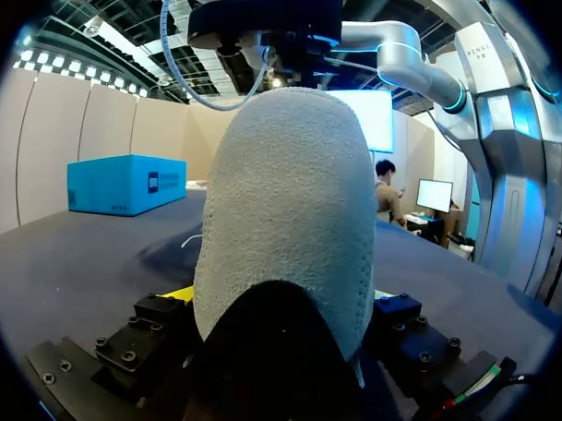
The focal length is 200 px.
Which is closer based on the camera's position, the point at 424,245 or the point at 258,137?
the point at 258,137

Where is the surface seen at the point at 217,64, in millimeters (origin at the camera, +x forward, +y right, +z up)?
(3570, -1530, 3552)

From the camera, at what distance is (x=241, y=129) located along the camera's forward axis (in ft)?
0.212

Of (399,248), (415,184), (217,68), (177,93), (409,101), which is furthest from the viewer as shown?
(177,93)

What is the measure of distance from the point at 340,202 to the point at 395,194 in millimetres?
1945

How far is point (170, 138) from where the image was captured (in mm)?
2262

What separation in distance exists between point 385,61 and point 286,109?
48.2 centimetres

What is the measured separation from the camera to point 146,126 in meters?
1.921

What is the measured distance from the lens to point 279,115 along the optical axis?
6.3cm

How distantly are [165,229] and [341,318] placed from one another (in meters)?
0.331

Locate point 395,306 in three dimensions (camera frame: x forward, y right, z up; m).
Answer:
(0.065, 0.049, -0.041)

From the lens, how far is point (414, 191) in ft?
7.239

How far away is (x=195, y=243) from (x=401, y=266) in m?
0.287

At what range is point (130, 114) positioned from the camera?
5.449ft

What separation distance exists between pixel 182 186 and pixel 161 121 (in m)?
2.195

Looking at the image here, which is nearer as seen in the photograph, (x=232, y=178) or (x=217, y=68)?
(x=232, y=178)

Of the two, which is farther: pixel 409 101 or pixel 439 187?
pixel 409 101

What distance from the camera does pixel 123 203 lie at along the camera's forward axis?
0.339 m

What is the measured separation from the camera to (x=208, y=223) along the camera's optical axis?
0.212 ft

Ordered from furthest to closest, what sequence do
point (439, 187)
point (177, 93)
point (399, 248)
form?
point (177, 93), point (439, 187), point (399, 248)

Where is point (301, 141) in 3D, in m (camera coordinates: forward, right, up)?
(0.060, 0.007, 0.022)

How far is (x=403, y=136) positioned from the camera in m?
2.021

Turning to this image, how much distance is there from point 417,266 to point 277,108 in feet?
0.874
